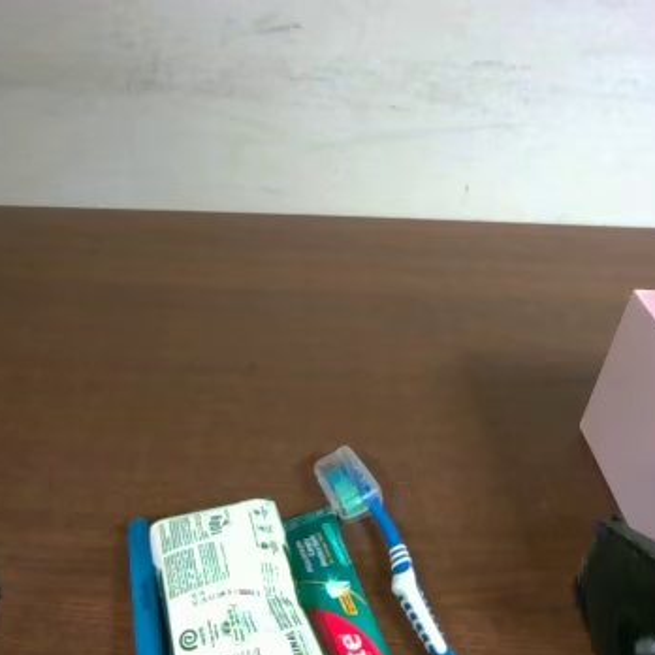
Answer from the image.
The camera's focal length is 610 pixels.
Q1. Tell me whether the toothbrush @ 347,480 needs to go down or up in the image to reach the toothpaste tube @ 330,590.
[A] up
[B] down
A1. [B] down

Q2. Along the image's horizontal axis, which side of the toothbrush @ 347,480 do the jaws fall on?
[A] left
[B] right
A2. [A] left

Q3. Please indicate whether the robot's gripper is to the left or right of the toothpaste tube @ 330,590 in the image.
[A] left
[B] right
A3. [A] left

